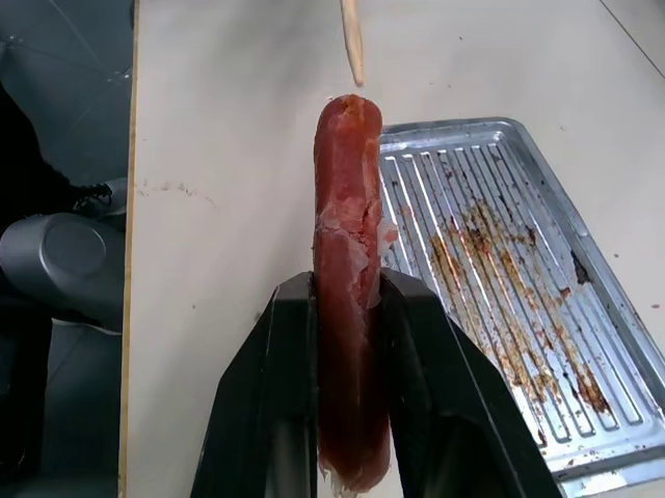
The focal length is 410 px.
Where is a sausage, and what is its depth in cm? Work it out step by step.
Position in the image: (354, 440)
Edges: (317, 294), (379, 292)
Apparent size = √((379 − 317)² + (294 − 292)²) = 62 px
Actual size ≈ 1.2 cm
Distance from the camera = focal length × actual size ÷ apparent size = 410 × 1.2 ÷ 62 = 7.9 cm
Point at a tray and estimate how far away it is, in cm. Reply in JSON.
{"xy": [495, 236], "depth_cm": 24.6}
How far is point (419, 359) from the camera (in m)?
0.063
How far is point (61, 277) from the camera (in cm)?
35.9
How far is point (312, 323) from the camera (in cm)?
7.2
